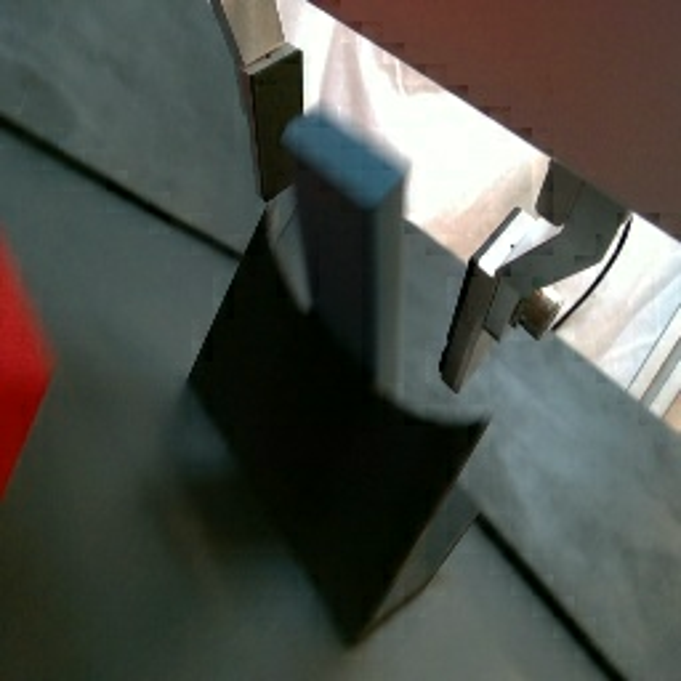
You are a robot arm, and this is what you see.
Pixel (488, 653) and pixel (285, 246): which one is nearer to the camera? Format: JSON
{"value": "pixel (488, 653)"}

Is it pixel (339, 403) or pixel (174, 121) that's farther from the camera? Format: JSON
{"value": "pixel (174, 121)"}

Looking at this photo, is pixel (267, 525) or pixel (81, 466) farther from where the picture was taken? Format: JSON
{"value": "pixel (267, 525)"}

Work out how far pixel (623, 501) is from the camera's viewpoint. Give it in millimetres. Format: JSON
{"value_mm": 344}

